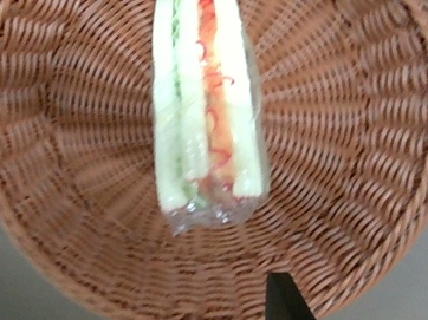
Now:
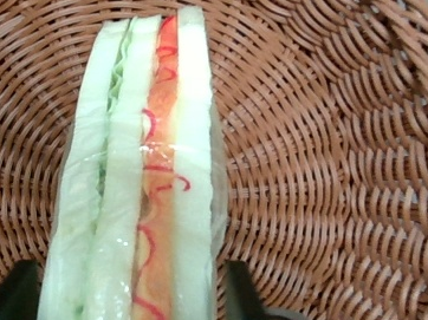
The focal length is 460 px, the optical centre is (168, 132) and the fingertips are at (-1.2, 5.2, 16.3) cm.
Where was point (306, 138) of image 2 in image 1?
[322, 46]
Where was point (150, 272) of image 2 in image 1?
[217, 133]
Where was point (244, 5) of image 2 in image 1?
out of view
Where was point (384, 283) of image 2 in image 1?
[398, 143]
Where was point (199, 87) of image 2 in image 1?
[232, 20]
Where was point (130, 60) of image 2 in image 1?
[182, 12]
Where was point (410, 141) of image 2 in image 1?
[398, 31]
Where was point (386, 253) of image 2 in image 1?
[396, 120]
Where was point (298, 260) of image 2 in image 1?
[333, 139]
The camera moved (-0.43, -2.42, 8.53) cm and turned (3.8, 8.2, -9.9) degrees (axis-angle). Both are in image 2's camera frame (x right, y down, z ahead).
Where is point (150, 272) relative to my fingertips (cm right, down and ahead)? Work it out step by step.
Match in image 1: (217, 133)
Lens distortion: small
With the camera's turn undone = (217, 133) rotated by (-3.8, -8.2, 9.9) degrees = (148, 166)
Disparity in y = 166 − 272 = -106 px
Pixels from centre = 166 − 132 = 34 px
Depth = (focal length × move down − pixels from centre × move ahead) ÷ disparity = (460 × (-2.42) − 34 × 8.53) ÷ (-106) = (-1113.2 − 290.02) ÷ (-106) = -1403.22 ÷ (-106) = 13.2 cm
Right of the camera = (x − centre x) × depth ÷ focal length = (150 − 168) × 13.2 ÷ 460 = -0.5 cm
Down from the camera = (y − centre y) × depth ÷ focal length = (272 − 132) × 13.2 ÷ 460 = 4.0 cm
Offset = (right, down, depth) − fingertips = (-0.5, 4.0, 13.2) − (-1.2, 5.2, 16.3) = (0.7, -1.2, -3.1) cm
If I closed now, would that point be between the fingertips? maybe
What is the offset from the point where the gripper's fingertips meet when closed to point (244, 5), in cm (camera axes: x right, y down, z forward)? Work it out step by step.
Match in image 1: out of view, so can't triangulate
Depth ≈ 22.0 cm
Right of the camera = (x − centre x) × depth ÷ focal length = (244 − 168) × 22.0 ÷ 460 = 3.6 cm
Down from the camera = (y − centre y) × depth ÷ focal length = (5 − 132) × 22.0 ÷ 460 = -6.1 cm
Offset = (right, down, depth) − fingertips = (3.6, -6.1, 22.0) − (-1.2, 5.2, 16.3) = (4.8, -11.3, 5.7) cm
If I closed now, would that point be between the fingertips? no
